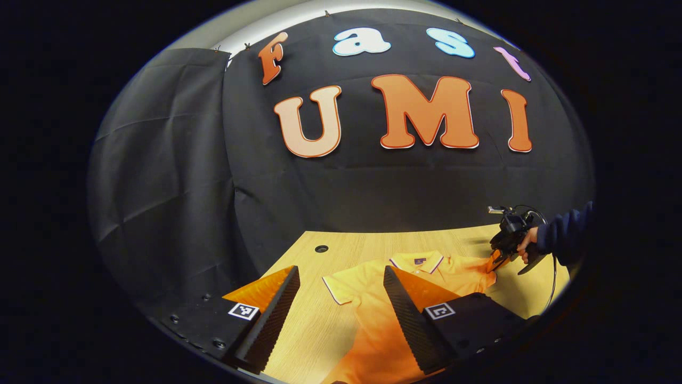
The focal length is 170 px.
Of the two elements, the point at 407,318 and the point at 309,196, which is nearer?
the point at 407,318

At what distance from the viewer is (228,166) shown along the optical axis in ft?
2.33

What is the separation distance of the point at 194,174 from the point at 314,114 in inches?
23.72

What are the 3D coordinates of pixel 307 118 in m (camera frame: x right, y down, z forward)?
(-0.128, -0.352, 0.604)

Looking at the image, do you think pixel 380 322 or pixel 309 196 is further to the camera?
pixel 309 196

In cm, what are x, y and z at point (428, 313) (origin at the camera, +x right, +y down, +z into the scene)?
(4.7, 7.1, 6.1)

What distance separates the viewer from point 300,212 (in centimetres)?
77.2

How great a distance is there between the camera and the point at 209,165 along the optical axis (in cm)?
61.2

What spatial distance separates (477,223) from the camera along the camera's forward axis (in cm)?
53.0

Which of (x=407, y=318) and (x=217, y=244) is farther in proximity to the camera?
(x=217, y=244)

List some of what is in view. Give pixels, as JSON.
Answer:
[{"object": "wooden table", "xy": [314, 331]}, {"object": "orange polo shirt", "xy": [373, 304]}]

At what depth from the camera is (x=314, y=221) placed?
778mm

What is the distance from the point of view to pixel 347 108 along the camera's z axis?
550 millimetres

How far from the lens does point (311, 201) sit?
751mm

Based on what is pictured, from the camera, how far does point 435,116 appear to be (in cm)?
46.1

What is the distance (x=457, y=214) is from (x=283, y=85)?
0.98 m

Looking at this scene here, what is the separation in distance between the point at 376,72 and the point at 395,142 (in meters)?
0.32

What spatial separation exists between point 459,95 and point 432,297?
2.238 ft
